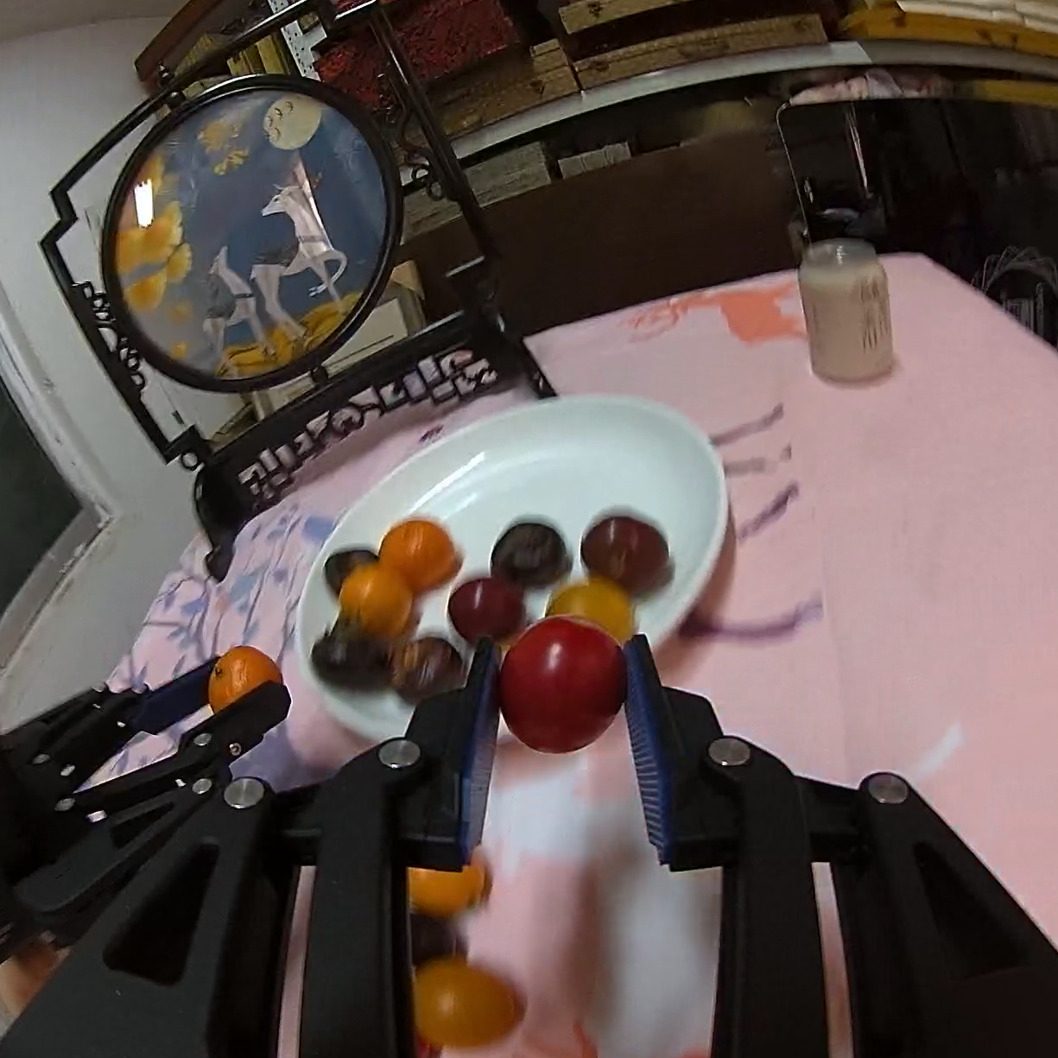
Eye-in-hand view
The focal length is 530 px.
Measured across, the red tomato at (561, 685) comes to 29 millimeters.
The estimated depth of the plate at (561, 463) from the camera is 354 millimeters.
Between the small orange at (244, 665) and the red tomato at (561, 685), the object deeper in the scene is the small orange.
